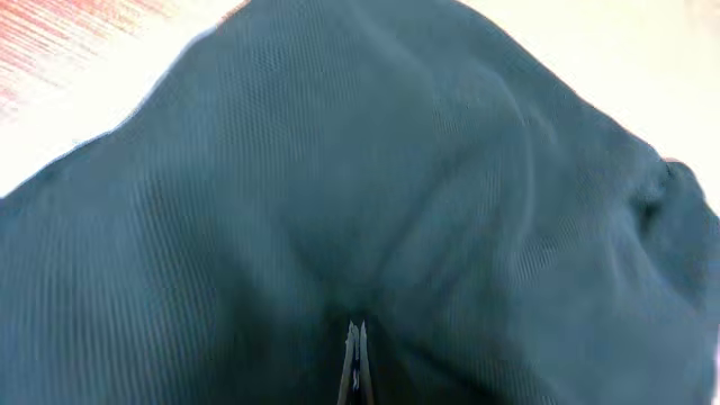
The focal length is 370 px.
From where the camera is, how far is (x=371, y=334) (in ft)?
0.261

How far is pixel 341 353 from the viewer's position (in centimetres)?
7.1

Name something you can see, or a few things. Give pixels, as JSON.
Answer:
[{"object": "dark ribbed cloth", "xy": [360, 169]}]
